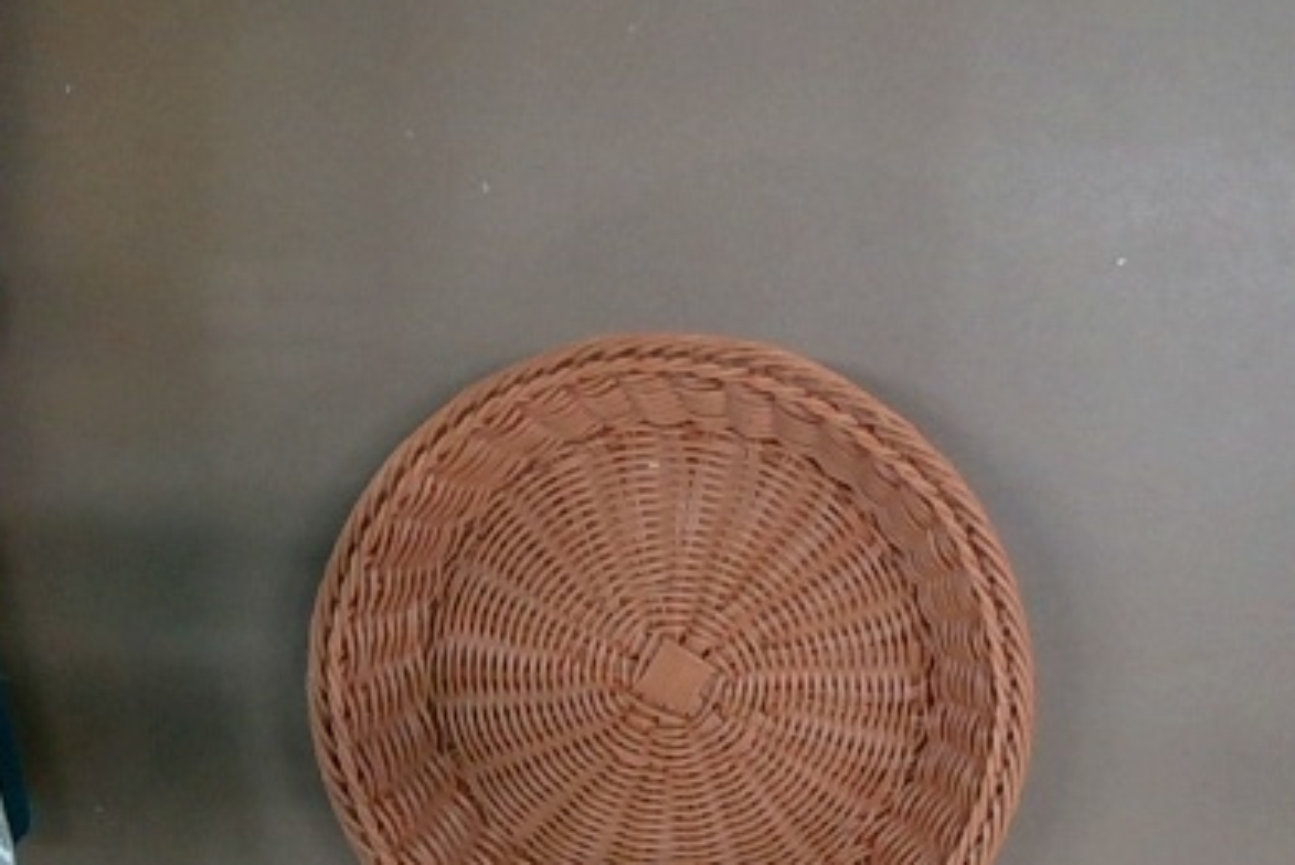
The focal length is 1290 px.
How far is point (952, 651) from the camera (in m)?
0.534
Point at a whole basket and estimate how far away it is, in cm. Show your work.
Pixel: (670, 667)
Edges: (309, 686), (1031, 686)
Apparent span = 1031 - 309 = 722 px
True span ~ 29.1 cm
Depth = focal length * true span / apparent span = 1290 * 29.1 / 722 = 52.0 cm
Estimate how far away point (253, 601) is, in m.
0.573
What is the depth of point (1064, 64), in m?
0.524
